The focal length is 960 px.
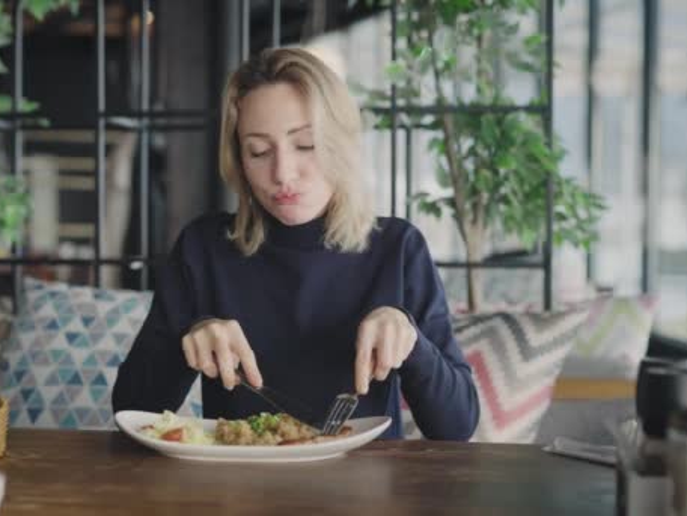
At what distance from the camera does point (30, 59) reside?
378 inches

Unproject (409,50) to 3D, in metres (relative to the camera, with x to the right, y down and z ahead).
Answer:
(0.18, -0.56, 2.60)

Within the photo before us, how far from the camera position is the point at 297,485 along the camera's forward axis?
3.41 feet

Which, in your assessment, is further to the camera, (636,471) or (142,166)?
(142,166)

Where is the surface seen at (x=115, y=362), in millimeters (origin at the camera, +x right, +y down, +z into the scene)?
(-547, 251, 2286)

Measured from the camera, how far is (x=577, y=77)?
479 cm

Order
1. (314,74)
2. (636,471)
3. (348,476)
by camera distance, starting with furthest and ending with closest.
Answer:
(314,74)
(348,476)
(636,471)

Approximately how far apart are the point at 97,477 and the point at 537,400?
1363 millimetres

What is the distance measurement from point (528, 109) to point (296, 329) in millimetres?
1141

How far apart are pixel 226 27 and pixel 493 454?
2.85 metres

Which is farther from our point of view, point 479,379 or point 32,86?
point 32,86

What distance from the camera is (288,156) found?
153 cm

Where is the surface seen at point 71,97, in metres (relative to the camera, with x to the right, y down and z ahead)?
(-2.76, -1.63, 9.66)

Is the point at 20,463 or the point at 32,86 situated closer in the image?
the point at 20,463

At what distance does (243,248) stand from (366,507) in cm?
83

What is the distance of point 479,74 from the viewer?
2.69 meters

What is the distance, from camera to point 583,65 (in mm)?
4686

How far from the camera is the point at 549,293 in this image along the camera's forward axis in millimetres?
2521

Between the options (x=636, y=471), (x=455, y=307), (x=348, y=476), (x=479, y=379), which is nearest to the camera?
(x=636, y=471)

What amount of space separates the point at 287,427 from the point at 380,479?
0.18 meters

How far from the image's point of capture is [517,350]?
2.25 meters

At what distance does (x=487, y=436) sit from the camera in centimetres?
218

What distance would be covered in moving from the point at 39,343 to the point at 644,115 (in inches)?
88.5
